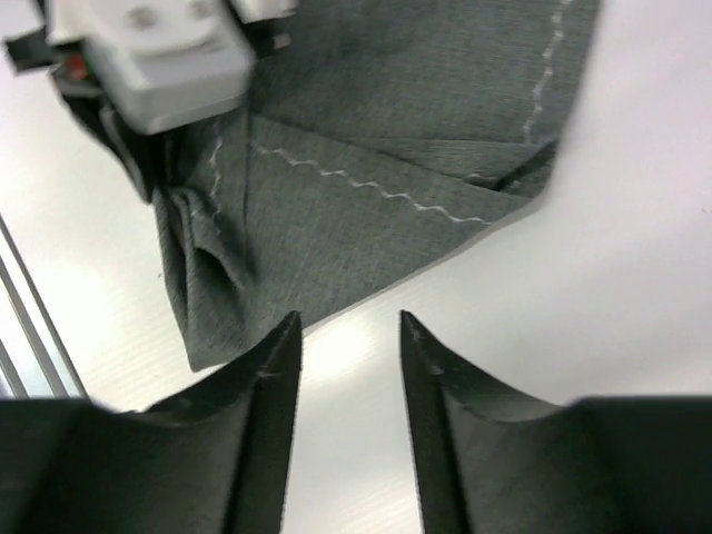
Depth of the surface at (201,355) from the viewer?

roughly 10.8 inches

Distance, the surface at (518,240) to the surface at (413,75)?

roughly 4.7 inches

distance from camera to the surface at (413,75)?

roughly 10.5 inches

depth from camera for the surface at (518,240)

roughly 10.5 inches

